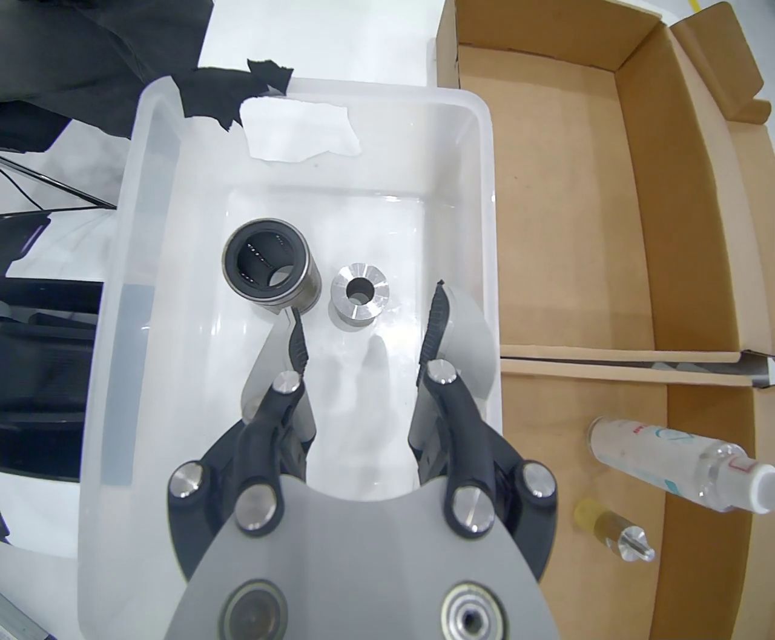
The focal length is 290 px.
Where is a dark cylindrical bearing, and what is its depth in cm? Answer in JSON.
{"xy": [270, 265], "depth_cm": 22.4}
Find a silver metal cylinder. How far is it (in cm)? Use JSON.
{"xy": [359, 287], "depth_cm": 20.0}
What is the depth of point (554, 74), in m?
0.283
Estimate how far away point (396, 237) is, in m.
0.250
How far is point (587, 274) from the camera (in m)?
0.254
